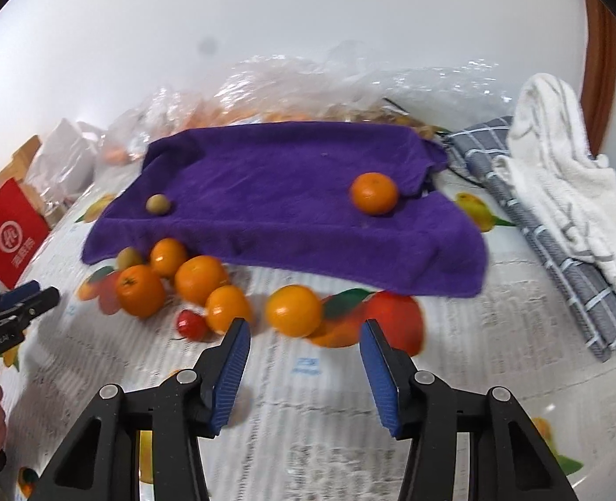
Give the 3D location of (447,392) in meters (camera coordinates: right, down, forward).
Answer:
(0.042, 0.042, 0.065)

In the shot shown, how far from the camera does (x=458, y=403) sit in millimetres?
64

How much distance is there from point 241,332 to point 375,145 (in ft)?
0.96

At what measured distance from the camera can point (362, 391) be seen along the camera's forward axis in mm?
143

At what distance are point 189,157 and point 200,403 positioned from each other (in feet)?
1.17

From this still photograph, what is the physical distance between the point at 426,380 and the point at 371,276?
4.76 inches

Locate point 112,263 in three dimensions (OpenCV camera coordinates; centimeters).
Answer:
(-20.7, 1.2, 23.3)

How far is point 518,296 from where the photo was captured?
16.9 cm

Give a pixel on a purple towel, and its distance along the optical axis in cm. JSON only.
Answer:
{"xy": [290, 194], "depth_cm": 27.2}

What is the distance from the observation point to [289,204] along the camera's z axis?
0.854ft

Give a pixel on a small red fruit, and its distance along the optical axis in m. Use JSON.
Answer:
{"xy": [191, 324], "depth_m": 0.162}

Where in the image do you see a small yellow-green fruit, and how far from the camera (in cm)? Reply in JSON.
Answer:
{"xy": [159, 204], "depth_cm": 25.9}

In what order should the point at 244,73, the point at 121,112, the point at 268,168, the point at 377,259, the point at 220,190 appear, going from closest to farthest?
the point at 377,259
the point at 220,190
the point at 268,168
the point at 244,73
the point at 121,112

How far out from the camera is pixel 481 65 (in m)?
0.25

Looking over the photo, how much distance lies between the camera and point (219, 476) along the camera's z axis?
10.8cm

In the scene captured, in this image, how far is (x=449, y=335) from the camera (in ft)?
0.52

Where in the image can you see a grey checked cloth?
[563,273]

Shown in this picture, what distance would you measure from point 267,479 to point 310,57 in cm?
50.4

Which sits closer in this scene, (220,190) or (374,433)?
(374,433)

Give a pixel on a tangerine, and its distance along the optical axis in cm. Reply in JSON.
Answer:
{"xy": [374, 192], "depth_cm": 22.3}

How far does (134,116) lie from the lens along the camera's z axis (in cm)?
36.4

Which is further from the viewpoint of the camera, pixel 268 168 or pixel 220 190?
pixel 268 168

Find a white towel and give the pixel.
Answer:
[563,176]
